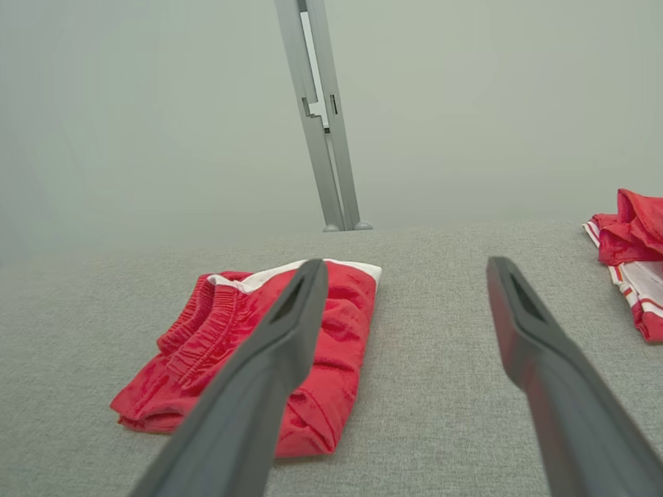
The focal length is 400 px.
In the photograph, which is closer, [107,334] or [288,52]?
[107,334]

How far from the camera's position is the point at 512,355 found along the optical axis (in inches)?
3.23

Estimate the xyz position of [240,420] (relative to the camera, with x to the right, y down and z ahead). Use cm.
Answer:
(-1.5, 2.8, 6.9)

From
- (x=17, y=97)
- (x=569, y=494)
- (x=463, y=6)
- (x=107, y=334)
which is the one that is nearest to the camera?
(x=569, y=494)

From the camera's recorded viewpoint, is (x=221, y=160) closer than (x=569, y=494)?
No

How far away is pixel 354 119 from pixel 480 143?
0.800 ft

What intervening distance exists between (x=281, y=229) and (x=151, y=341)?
0.553 meters

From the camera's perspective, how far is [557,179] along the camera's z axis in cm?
71.8

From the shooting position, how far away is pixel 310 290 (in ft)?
0.325

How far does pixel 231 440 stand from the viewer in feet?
0.217

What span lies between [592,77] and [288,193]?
612 millimetres

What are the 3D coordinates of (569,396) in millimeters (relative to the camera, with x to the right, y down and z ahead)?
(41, 26, 64)

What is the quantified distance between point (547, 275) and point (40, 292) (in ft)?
1.854

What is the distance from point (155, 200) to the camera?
0.939 metres

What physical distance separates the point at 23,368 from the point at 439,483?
0.364m

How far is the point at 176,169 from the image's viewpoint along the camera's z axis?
89.1cm

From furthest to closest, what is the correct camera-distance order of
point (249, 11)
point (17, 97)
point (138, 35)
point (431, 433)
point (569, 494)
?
point (17, 97) > point (138, 35) > point (249, 11) > point (431, 433) > point (569, 494)

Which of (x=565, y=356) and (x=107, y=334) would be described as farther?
(x=107, y=334)

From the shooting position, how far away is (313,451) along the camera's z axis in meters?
0.232

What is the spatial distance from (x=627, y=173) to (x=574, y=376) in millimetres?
820

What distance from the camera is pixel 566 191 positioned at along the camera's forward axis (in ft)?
2.376

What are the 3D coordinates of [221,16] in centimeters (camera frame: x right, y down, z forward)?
(-19.2, -40.9, 72.3)

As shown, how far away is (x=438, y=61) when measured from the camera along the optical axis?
26.45 inches
